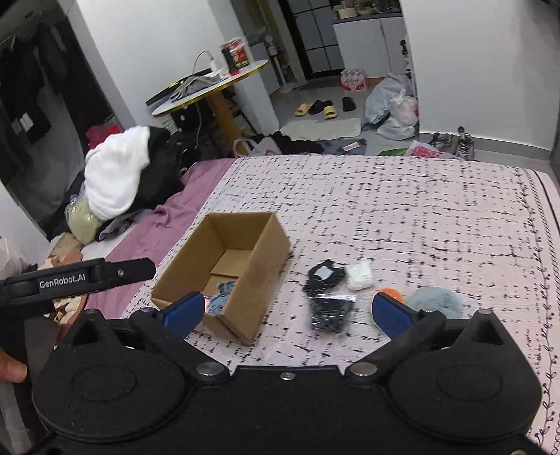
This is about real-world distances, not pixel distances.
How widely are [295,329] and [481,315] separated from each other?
309 mm

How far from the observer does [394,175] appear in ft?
1.791

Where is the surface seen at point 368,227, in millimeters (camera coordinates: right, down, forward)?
(148, -6, 468)

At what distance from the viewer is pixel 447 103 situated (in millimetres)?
1117

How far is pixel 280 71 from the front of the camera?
282.4 centimetres

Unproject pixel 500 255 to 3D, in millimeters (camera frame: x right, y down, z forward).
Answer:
(353, 40, 325)

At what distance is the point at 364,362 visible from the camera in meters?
0.058

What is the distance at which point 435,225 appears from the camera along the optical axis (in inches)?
16.40

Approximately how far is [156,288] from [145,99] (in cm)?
161.5

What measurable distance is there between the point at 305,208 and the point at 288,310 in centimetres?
24.7

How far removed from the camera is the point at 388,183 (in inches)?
21.08

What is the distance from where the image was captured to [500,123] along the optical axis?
1.001m

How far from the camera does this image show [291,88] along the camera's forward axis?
9.543ft

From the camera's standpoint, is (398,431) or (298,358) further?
(298,358)

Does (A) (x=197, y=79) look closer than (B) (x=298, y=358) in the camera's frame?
No

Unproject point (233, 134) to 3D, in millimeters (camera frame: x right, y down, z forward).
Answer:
(-257, -460, 1170)

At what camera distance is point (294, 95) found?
104.92 inches

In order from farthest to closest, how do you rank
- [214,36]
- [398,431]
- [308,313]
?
[214,36] → [308,313] → [398,431]

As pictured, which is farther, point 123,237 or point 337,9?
point 337,9

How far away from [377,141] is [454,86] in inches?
24.33

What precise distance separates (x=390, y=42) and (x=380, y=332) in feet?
8.481

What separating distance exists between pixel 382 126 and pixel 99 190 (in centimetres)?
157.3

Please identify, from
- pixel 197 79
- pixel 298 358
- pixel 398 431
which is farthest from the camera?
pixel 197 79
